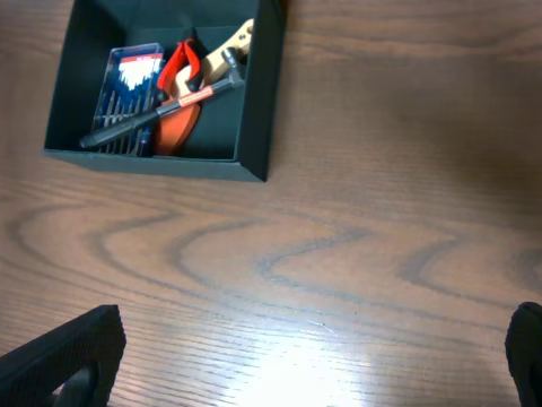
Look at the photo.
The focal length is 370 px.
Question: Is it the case that the spot at pixel (x=420, y=257) lies farther from the camera than the spot at pixel (x=6, y=218)?
1) Yes 2) No
Answer: 2)

Question: What's the distance between the spot at pixel (x=410, y=179) and the spot at pixel (x=468, y=328)?
1) 45 mm 2) 140 mm 3) 80 mm
Answer: 2)

Question: I want to know how far the spot at pixel (x=279, y=184) is from the spot at pixel (x=309, y=371).
1) 380 mm 2) 177 mm
Answer: 2)

